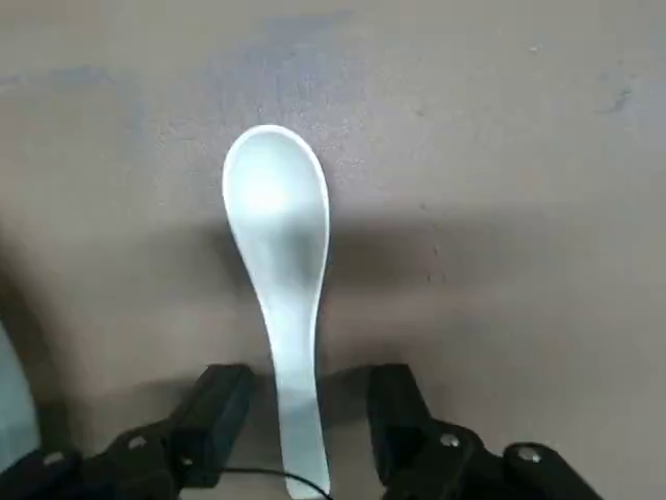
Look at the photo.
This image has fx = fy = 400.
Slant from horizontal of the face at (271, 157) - 1°
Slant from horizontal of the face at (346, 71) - 0°
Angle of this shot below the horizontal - 83°
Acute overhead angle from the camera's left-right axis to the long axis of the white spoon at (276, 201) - 90°
